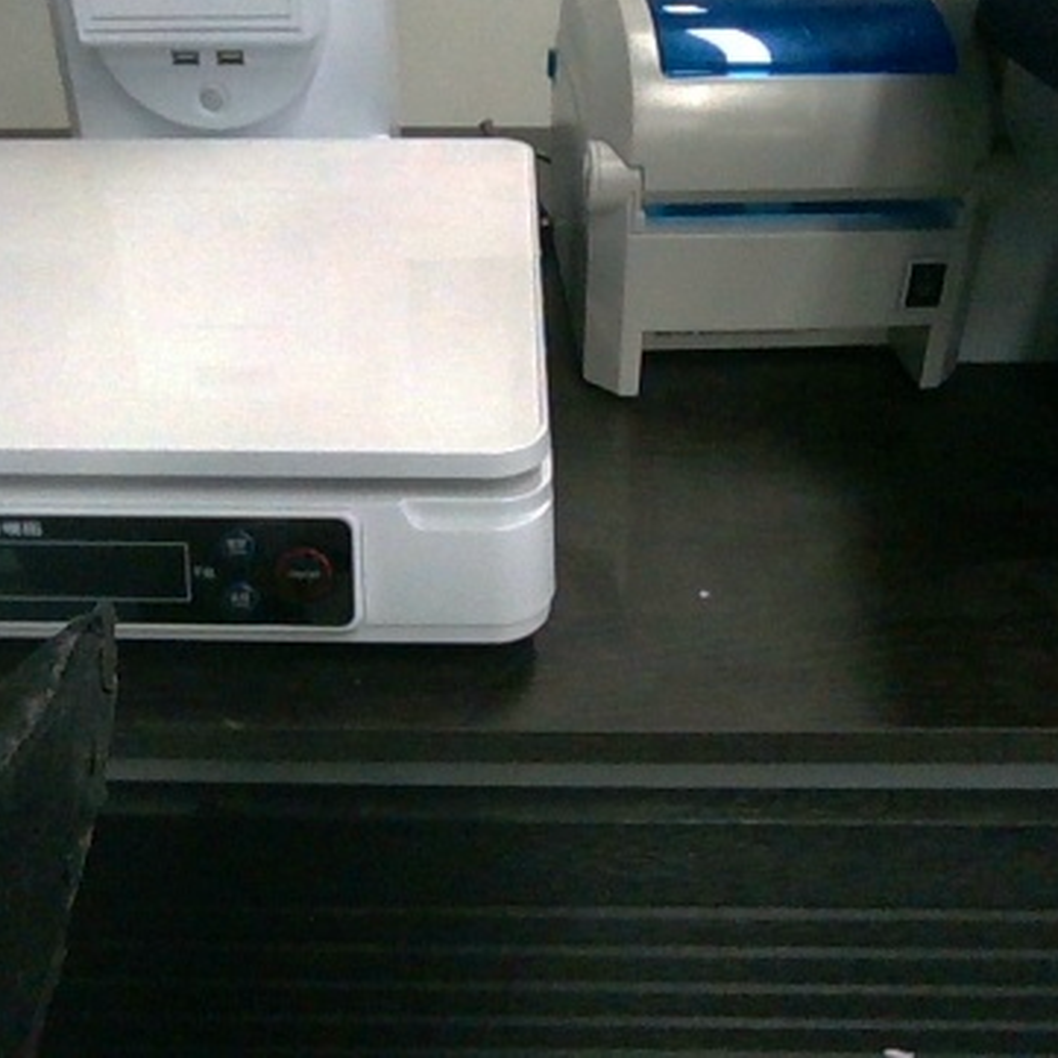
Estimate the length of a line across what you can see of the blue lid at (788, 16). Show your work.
Physical span ≈ 12.0 cm
Opposite edges: (652, 16), (939, 16)
Span in the image = 939 - 652 = 287 px
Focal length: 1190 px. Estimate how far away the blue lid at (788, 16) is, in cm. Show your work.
Depth = focal length * physical span / span in the image = 1190 * 12.0 / 287 = 49.8 cm
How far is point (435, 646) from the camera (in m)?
0.41
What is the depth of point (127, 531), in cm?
36.0
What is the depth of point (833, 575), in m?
0.44
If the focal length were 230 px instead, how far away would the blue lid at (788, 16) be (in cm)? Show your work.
Depth = focal length * physical span / span in the image = 230 * 12.0 / 287 = 9.6 cm
